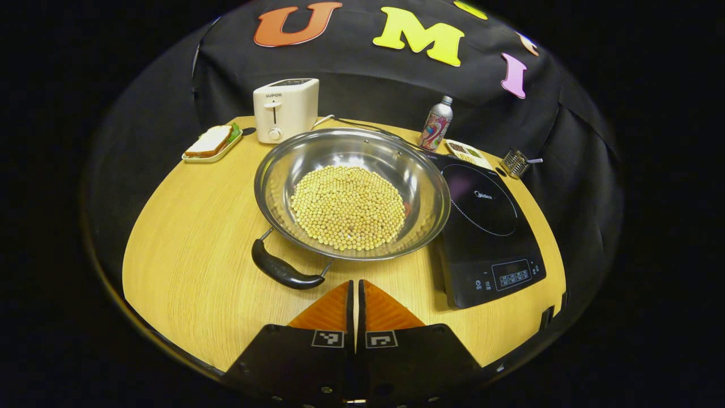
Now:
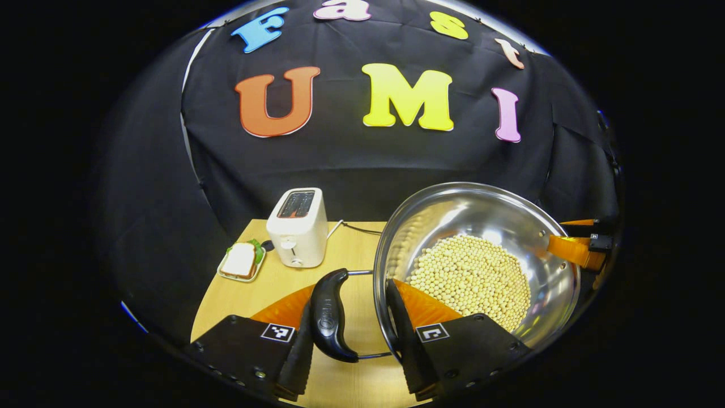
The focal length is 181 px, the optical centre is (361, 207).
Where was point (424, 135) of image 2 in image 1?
[431, 63]
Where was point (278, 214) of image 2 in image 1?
[270, 85]
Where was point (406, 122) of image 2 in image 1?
[415, 49]
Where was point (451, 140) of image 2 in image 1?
[456, 74]
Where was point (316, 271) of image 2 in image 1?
hidden
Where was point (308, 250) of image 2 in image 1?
[293, 115]
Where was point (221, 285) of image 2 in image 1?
[180, 172]
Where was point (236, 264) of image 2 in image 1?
[205, 143]
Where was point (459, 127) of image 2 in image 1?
[466, 66]
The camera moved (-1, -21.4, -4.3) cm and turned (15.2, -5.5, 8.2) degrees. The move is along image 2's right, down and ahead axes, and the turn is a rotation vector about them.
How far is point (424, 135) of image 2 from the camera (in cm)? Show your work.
Same point in image 1: (431, 63)
Lens distortion: too large to triangulate
Depth by eye ≈ 60.1 cm
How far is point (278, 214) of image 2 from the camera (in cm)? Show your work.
Same point in image 1: (270, 85)
Lens distortion: too large to triangulate
Depth by eye ≈ 42.3 cm
